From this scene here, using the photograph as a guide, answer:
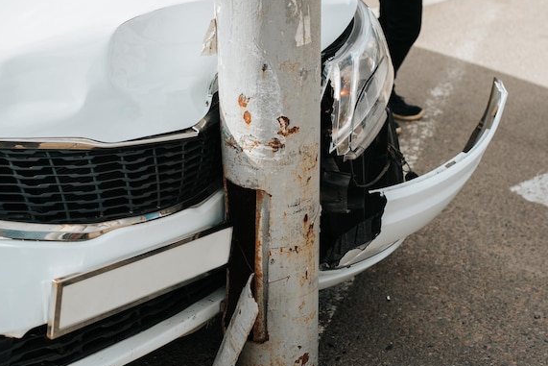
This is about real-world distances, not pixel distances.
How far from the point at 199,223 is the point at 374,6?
432cm

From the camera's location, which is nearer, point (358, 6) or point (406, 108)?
point (358, 6)

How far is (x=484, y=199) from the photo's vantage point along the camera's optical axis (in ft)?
11.4

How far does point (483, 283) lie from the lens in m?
2.87

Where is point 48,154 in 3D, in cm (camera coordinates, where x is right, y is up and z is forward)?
(-49, 6, 160)

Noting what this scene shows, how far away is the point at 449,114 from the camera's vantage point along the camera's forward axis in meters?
4.34

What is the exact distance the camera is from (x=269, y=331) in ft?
6.75

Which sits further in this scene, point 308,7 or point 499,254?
point 499,254

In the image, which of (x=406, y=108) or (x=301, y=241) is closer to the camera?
(x=301, y=241)

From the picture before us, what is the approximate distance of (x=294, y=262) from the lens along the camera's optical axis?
1.98m

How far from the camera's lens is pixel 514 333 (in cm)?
261

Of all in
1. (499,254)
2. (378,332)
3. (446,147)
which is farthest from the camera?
(446,147)

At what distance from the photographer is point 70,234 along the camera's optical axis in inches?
65.0

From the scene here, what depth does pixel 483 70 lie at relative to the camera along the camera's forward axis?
495 cm

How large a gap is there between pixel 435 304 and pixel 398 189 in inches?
29.3

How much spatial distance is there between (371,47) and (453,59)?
3.16m

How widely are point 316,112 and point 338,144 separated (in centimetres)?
16

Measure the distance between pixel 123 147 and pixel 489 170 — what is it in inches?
99.1

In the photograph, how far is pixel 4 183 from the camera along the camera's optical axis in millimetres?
1591

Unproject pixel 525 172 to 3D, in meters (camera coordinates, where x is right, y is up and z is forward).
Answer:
(1.26, 0.05, 3.73)

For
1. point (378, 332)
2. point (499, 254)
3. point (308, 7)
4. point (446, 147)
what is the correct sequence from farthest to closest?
1. point (446, 147)
2. point (499, 254)
3. point (378, 332)
4. point (308, 7)

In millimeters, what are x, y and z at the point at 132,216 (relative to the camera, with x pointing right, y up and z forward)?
(-332, -79, 1743)

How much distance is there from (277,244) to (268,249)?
28 millimetres
